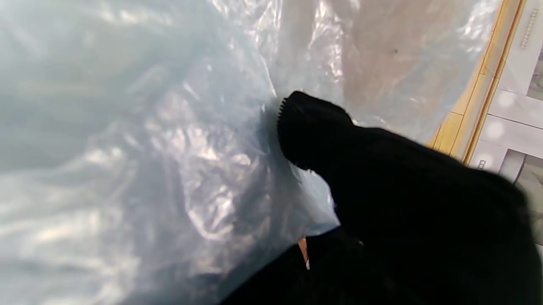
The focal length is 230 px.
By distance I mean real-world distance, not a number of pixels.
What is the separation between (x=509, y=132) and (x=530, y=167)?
0.205ft

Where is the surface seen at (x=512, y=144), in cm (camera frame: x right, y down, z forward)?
(38.0, -1.2, 35.8)

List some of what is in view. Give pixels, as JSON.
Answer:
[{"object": "cloudy film", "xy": [140, 161]}]

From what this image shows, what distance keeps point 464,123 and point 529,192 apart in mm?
141

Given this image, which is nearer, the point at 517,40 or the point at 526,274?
the point at 526,274

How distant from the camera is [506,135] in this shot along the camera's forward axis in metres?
0.360

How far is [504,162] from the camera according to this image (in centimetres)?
36.0

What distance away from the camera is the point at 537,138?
1.149ft

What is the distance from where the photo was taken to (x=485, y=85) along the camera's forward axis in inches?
14.86

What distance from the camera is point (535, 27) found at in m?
0.371

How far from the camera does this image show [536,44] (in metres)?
0.369

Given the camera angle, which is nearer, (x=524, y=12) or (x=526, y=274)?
(x=526, y=274)

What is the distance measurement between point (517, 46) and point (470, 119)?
5.76 inches

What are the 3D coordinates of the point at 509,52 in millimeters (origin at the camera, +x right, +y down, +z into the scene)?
(396, -165, 376)

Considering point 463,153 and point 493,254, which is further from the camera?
point 463,153

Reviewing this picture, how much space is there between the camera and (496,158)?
1.192 ft

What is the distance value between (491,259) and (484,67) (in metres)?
0.487

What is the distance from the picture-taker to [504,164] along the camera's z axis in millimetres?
360
